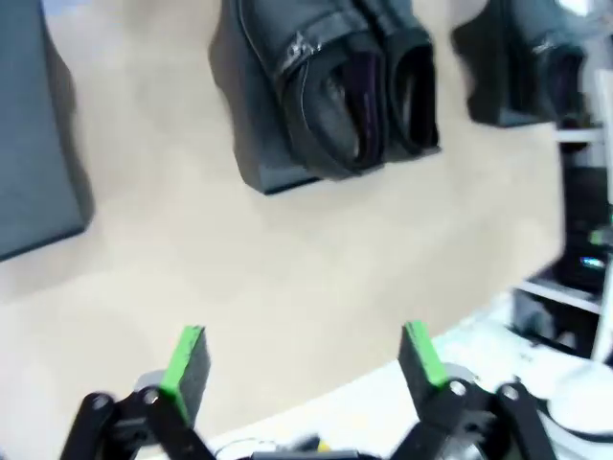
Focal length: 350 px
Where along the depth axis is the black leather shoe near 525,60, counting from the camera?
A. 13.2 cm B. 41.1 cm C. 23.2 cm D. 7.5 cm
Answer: B
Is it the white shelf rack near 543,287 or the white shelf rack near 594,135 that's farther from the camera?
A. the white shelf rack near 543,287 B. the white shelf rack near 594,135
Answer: A
